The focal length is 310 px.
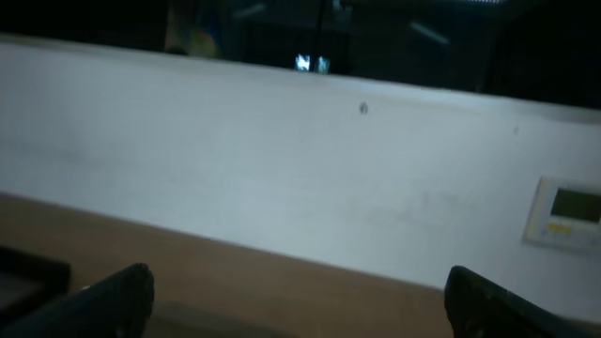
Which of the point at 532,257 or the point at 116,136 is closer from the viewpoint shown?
the point at 532,257

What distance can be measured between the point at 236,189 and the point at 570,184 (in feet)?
2.101

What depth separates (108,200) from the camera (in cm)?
71.9

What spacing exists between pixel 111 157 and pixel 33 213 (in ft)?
0.673

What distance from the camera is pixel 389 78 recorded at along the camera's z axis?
0.609 m

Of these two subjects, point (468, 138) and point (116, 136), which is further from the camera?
point (116, 136)

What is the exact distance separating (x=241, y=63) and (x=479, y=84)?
477 mm

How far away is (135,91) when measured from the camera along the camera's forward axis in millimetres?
670

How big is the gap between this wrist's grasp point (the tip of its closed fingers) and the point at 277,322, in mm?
408

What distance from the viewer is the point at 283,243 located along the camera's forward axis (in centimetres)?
66.5

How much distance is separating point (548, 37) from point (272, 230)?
65.1 centimetres

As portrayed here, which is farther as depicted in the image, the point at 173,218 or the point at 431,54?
the point at 173,218

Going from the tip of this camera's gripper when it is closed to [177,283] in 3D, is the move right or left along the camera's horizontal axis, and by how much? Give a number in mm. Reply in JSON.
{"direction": "left", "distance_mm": 202}

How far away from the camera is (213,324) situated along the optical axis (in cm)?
42.0

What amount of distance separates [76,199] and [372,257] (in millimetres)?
708

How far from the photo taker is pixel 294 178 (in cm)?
63.9

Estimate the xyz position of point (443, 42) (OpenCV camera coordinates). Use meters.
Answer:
(0.283, -0.243, 0.587)

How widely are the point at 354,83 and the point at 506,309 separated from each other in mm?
565

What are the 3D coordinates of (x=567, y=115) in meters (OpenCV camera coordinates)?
(0.487, -0.095, 0.544)

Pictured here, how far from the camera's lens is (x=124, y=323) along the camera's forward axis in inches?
3.20

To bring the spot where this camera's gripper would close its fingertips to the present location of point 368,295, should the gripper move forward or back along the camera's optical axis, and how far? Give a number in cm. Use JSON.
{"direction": "forward", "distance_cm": 46.7}

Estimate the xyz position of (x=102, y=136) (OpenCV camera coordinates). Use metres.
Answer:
(-0.451, -0.072, 0.699)

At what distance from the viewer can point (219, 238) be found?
687 mm

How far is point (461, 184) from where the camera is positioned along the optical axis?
0.586m

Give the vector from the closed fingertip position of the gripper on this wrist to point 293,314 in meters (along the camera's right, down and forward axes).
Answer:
(-0.007, 0.195, 0.383)
